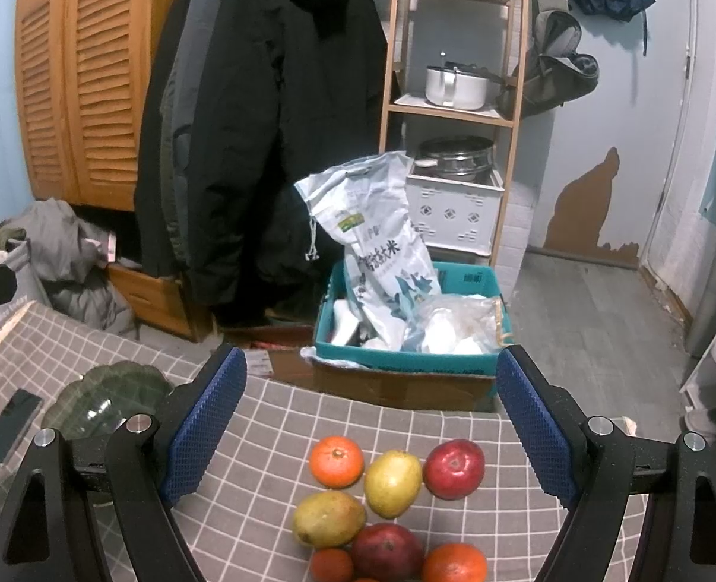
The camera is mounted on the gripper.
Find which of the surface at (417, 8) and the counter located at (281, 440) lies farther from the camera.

The surface at (417, 8)

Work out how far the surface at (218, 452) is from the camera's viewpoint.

15.7 in

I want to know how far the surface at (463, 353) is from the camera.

23.2 in

